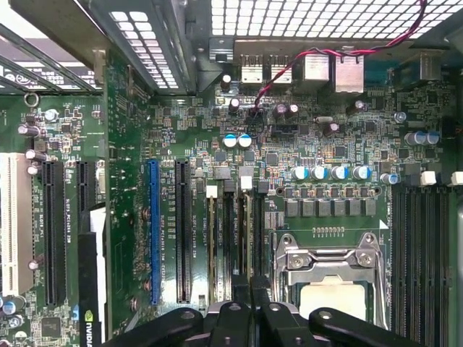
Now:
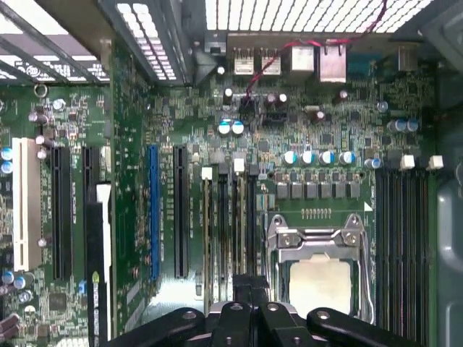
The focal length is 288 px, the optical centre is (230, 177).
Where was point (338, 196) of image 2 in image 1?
[352, 213]
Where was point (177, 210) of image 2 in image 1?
[179, 229]
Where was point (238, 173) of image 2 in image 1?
[245, 190]
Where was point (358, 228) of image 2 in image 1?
[373, 248]
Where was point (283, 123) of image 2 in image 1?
[293, 136]
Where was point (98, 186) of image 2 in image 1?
[92, 211]
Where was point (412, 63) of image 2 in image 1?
[435, 71]
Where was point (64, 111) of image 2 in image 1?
[57, 122]
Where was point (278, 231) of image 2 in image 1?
[287, 251]
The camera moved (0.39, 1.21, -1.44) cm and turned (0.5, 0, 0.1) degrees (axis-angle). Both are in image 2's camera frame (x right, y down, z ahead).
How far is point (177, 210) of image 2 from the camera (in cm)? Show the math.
Match in image 1: (179, 229)
Lens distortion: small
With the camera's turn undone = (179, 229) rotated by (-0.5, 0, -0.1) degrees = (179, 232)
Parallax in y = 232 - 210 = 22 px
Pixels from centre = 232 - 177 = 55 px
Depth = (focal length × move down - pixels from centre × move ahead) / parallax = (288 × 1.21 - 55 × (-1.44)) / 22 = (348.48 - (-79.2)) / 22 = 427.68 / 22 = 19.4 cm
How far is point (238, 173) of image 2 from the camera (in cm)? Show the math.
Match in image 1: (245, 190)
Lens distortion: small
With the camera's turn undone = (245, 190) rotated by (-0.5, 0, -0.1) degrees = (245, 192)
Parallax in y = 192 - 173 = 19 px
Pixels from centre = 192 - 177 = 15 px
Depth = (focal length × move down - pixels from centre × move ahead) / parallax = (288 × 1.21 - 15 × (-1.44)) / 19 = (348.48 - (-21.6)) / 19 = 370.08 / 19 = 19.5 cm
